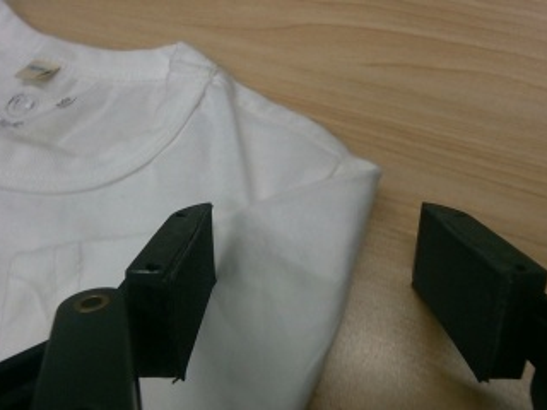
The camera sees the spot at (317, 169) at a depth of 10 cm.
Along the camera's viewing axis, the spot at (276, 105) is 14 cm out.
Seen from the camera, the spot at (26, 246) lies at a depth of 12 cm.
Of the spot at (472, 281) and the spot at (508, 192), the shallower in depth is the spot at (472, 281).
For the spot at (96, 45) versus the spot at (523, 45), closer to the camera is the spot at (523, 45).
